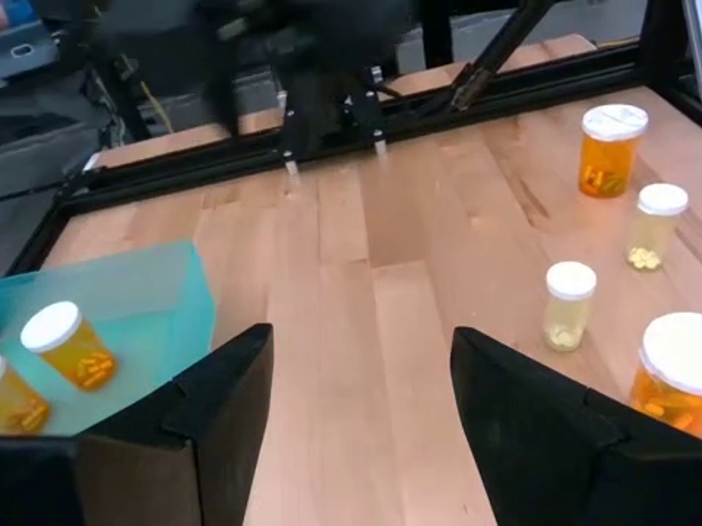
To give the small medicine bottle at column 572, row 278 more sideways clearance from the white cap at column 699, row 352, which way should the small medicine bottle at column 572, row 278 be slid in the image, right or left?
a. left b. right
a
Seen by the camera, which item is not farther left, the white cap at column 699, row 352 or the small medicine bottle at column 572, row 278?
a. the small medicine bottle b. the white cap
b
